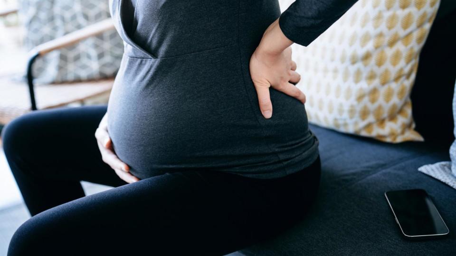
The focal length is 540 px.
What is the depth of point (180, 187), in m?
0.819
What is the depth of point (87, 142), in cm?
101.3
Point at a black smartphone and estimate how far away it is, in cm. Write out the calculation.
Pixel: (416, 214)
Endpoints: (387, 191), (441, 236)
Apparent size = sqrt((441 - 387)^2 + (236 - 191)^2) = 70 px
True size: about 11.5 cm
Depth = focal length * true size / apparent size = 540 * 11.5 / 70 = 88.7 cm
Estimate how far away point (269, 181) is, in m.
0.859
